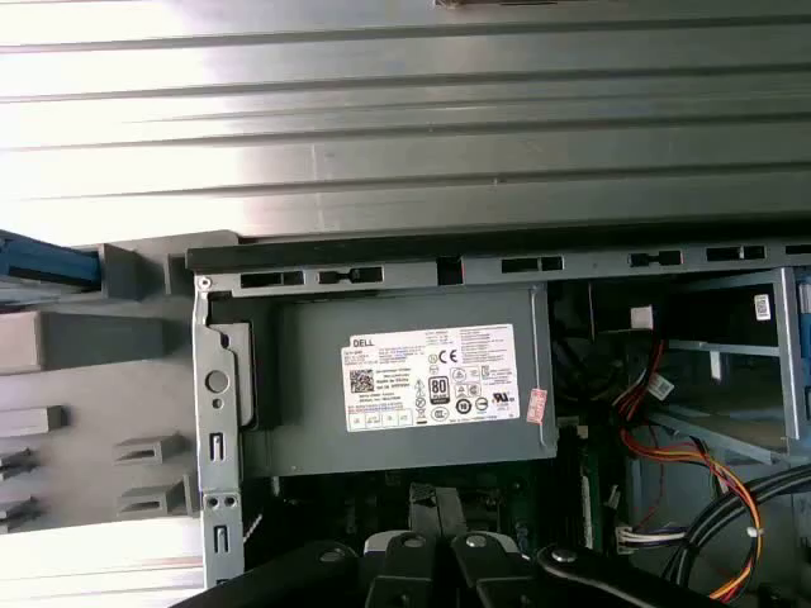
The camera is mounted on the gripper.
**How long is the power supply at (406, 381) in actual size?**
12.1 cm

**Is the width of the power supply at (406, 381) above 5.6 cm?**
Yes

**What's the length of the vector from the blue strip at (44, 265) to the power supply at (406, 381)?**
22.3 cm

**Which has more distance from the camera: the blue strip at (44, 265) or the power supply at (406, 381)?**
The blue strip

